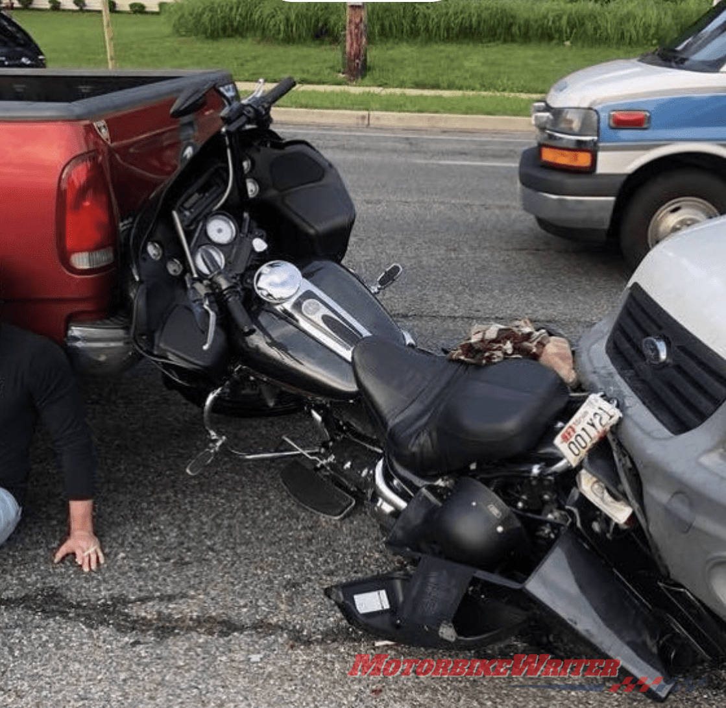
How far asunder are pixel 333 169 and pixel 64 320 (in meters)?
1.30

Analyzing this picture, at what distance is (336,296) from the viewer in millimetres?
3414

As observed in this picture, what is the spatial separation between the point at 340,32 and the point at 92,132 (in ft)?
54.3

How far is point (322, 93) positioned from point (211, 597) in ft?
39.1

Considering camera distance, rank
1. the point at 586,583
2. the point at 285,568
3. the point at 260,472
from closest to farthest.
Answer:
the point at 586,583, the point at 285,568, the point at 260,472

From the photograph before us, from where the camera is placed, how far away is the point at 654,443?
2240 mm

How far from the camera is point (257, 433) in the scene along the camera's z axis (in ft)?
13.6

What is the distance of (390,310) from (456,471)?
10.2 feet

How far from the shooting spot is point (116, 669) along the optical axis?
2771mm

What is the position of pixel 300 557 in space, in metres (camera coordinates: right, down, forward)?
(-0.21, 0.70, 3.32)

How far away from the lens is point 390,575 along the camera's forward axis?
111 inches

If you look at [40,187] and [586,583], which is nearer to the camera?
[586,583]

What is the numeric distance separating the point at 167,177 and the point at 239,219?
1.92 feet

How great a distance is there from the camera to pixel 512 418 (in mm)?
2447

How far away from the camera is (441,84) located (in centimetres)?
1513

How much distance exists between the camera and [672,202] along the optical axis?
607cm

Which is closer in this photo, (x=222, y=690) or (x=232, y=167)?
(x=222, y=690)

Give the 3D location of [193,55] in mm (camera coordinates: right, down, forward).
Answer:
(-3105, -5473, 17703)

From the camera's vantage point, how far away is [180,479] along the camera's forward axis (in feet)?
12.5

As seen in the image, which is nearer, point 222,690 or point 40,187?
point 222,690

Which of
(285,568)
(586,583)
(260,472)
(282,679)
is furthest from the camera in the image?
(260,472)

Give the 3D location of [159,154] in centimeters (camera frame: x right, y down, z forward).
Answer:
(-82, -81, 391)

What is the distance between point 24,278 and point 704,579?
93.0 inches
